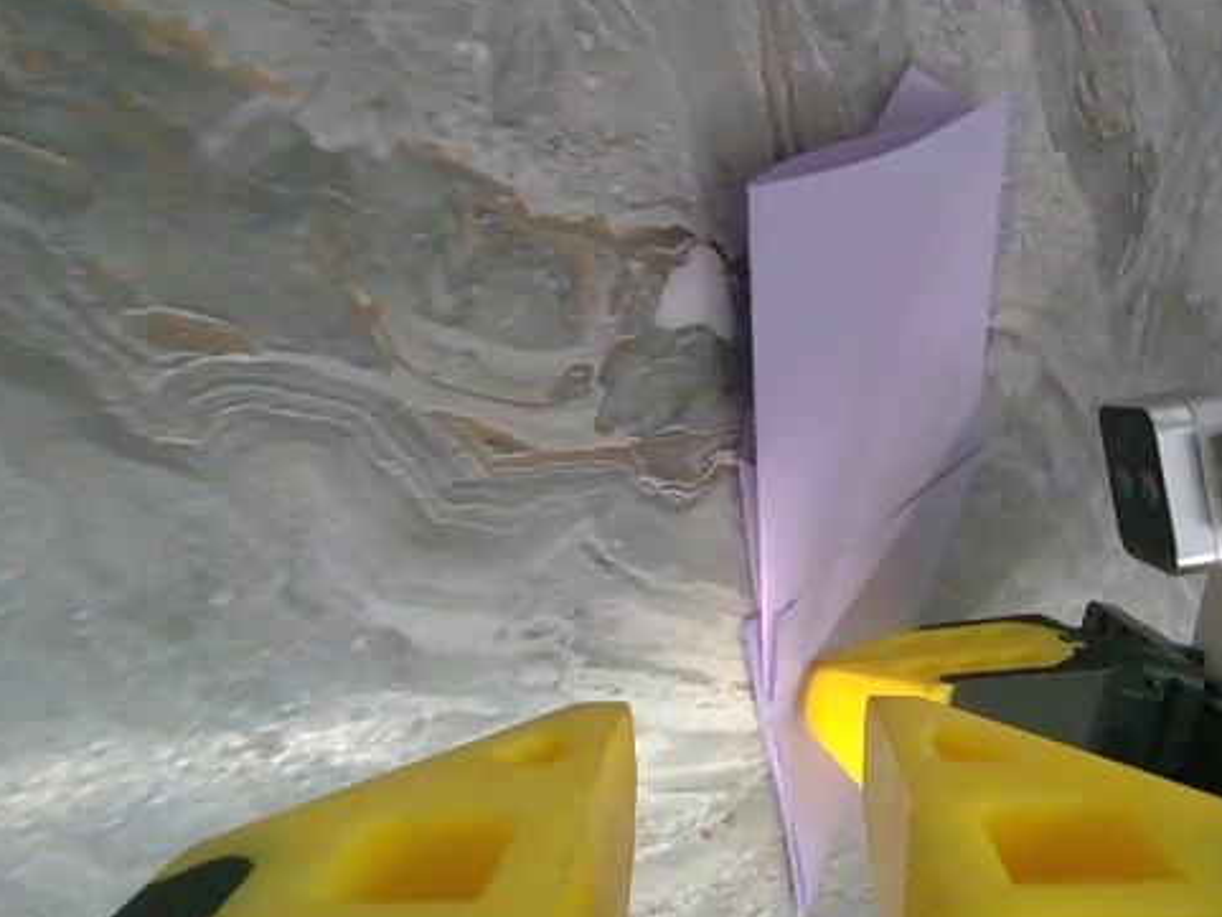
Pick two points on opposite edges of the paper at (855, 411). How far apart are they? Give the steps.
Real size ~ 21.2 cm
Endpoints: (812, 911), (882, 112)
Apparent size = sqrt((882 - 812)**2 + (911 - 112)**2) = 802 px
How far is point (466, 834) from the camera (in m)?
0.071
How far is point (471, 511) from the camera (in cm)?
17.3
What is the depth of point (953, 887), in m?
0.060
